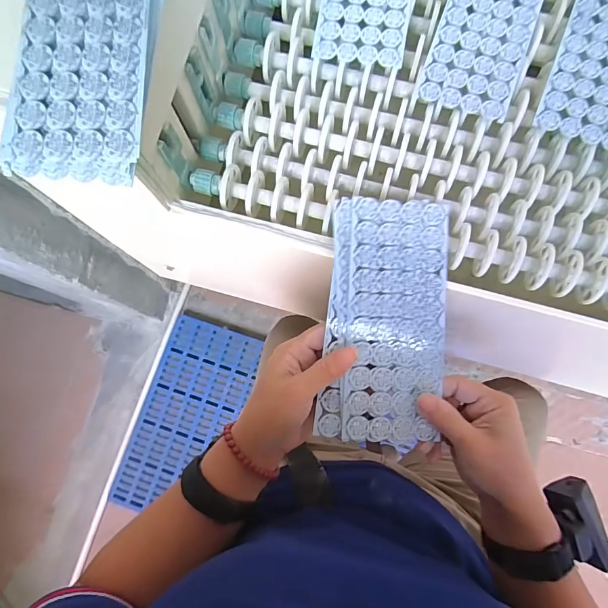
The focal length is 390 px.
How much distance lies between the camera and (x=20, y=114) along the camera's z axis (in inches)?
10.27

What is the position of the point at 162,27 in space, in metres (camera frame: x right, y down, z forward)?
(-0.096, -0.186, 0.291)

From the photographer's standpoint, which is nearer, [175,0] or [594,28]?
[175,0]

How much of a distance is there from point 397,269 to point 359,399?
0.370 feet

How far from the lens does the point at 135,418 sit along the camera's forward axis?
1231 mm

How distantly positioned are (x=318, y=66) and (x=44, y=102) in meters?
0.24

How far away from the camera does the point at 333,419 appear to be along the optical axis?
1.000 feet

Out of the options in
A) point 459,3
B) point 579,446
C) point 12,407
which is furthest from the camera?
point 12,407

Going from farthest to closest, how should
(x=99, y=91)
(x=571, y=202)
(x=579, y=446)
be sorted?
(x=579, y=446), (x=571, y=202), (x=99, y=91)

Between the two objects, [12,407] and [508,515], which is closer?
[508,515]

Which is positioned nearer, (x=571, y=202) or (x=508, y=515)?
(x=508, y=515)

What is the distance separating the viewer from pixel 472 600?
0.719ft

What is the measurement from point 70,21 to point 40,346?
1421 mm

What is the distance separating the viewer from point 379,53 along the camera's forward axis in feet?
1.24

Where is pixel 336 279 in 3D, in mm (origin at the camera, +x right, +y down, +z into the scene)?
(28, -17, 323)

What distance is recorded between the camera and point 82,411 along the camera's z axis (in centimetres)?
138.6

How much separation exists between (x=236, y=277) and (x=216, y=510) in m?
0.38

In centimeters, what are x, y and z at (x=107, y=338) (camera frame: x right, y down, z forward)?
(-64.4, 12.6, 129.4)

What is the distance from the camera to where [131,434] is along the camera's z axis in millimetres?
1214

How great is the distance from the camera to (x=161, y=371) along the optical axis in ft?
4.08

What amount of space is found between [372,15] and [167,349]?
1.09 m

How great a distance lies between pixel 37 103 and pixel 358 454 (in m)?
0.45

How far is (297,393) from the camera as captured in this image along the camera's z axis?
0.28 meters
